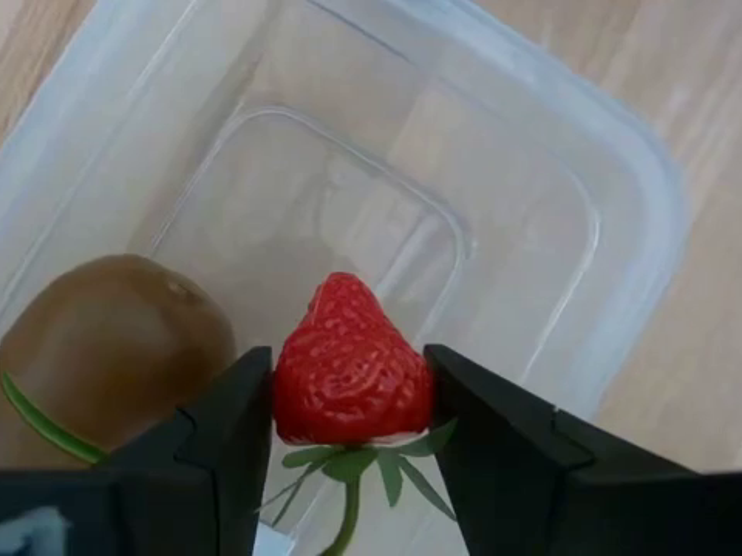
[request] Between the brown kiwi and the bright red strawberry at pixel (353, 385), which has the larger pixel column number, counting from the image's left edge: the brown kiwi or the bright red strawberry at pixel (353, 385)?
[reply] the bright red strawberry
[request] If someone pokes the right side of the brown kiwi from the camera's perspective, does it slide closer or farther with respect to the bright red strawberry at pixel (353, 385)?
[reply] farther
